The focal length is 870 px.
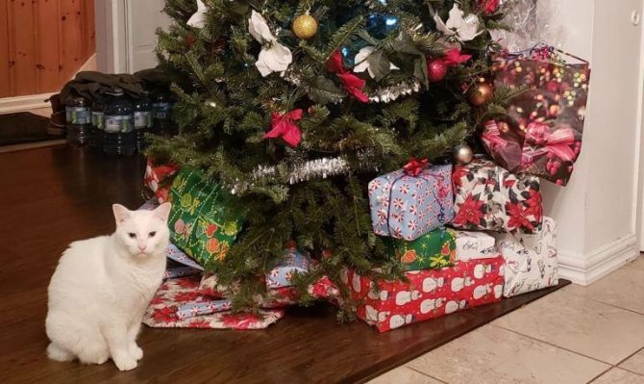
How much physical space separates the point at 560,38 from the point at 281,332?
47.8 inches

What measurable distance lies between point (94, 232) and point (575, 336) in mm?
1720

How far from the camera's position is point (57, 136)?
4.86 m

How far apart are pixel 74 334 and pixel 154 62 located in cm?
340

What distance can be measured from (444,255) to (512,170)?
34 cm

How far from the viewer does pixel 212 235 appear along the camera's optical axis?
2408 millimetres

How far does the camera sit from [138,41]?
204 inches

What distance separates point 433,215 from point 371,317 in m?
0.32

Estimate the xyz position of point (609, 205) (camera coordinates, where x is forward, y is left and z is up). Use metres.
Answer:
(2.78, -0.92, -0.04)

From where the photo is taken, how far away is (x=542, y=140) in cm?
248

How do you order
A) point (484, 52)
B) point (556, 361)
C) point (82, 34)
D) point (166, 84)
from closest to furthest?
1. point (556, 361)
2. point (484, 52)
3. point (166, 84)
4. point (82, 34)

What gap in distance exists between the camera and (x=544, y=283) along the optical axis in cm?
261

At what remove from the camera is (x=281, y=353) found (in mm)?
2170

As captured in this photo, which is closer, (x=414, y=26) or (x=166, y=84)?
(x=414, y=26)

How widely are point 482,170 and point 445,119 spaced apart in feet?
0.66

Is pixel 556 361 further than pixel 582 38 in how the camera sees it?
No

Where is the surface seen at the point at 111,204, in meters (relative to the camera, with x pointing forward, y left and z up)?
(3.52, 0.85, -0.05)

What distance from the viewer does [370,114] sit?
2412 mm

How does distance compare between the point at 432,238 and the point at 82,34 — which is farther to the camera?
the point at 82,34

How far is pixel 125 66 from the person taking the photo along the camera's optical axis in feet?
17.1

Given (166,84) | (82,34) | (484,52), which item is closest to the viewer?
(484,52)

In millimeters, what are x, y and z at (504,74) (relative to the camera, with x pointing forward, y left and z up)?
(2527, -529, 341)

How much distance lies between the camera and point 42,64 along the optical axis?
19.6ft
